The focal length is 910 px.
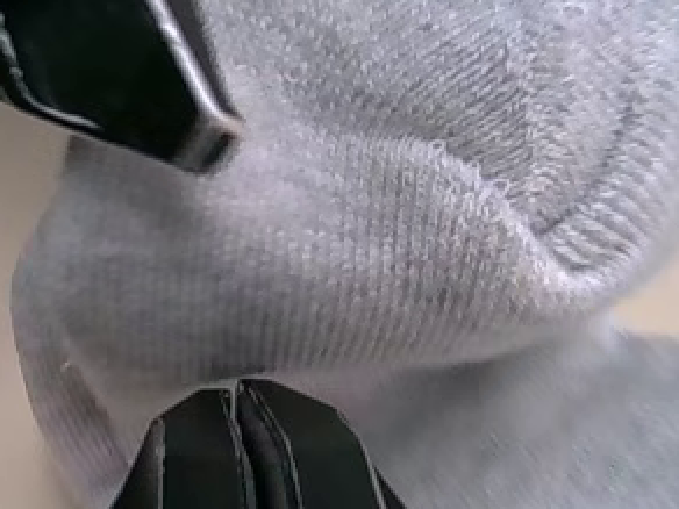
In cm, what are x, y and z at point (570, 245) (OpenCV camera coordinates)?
(2.3, -0.1, 9.9)

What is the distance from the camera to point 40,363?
4.74 inches

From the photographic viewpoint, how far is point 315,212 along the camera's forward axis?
0.10m

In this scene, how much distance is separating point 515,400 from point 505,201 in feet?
0.12

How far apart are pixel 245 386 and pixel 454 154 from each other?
0.03 m

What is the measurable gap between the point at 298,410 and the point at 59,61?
0.04 meters

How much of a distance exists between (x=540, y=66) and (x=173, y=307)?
4.5cm

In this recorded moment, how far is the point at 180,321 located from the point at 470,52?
0.135 ft

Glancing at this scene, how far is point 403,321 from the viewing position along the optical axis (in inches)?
3.71

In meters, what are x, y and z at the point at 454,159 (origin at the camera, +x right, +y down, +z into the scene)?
(0.011, -0.009, 0.095)

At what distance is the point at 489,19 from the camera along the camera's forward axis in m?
0.10

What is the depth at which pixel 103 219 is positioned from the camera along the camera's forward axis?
0.10 meters

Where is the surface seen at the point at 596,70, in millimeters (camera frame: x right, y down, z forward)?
(26, -18, 101)

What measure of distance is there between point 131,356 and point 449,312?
36mm

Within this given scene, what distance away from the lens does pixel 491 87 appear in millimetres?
97

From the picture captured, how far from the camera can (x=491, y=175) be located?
9.5 cm

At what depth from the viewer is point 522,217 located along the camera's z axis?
0.314ft

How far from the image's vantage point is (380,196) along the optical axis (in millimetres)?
95
